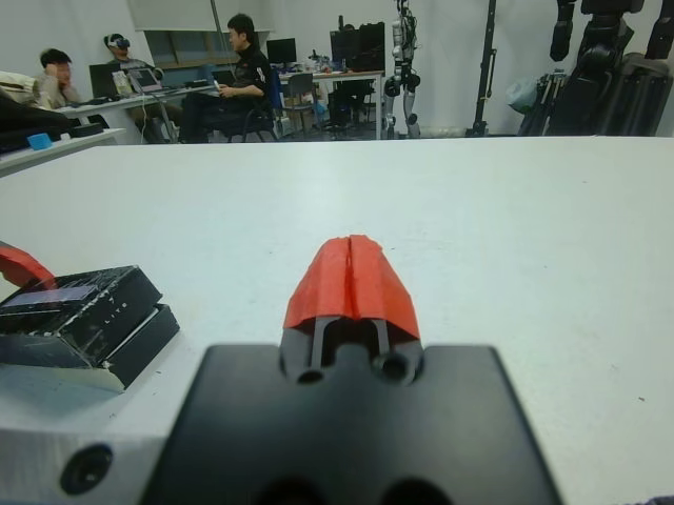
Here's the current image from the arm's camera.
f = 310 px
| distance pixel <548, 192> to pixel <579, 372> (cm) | 24 |
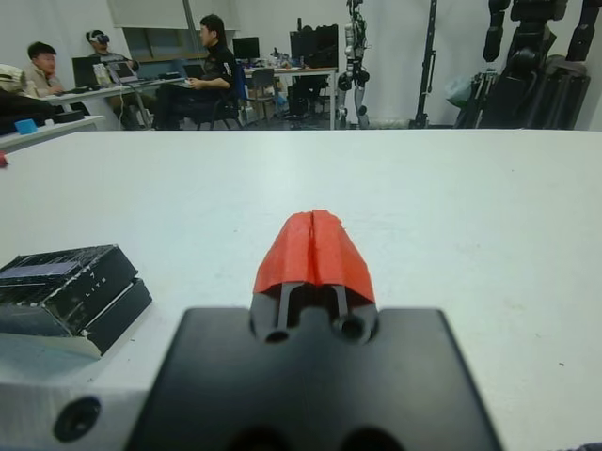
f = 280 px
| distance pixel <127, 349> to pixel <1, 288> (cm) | 8 |
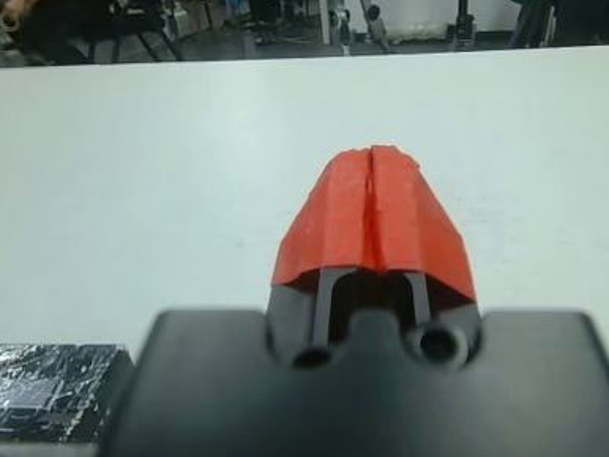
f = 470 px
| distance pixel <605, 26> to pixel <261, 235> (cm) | 179 |
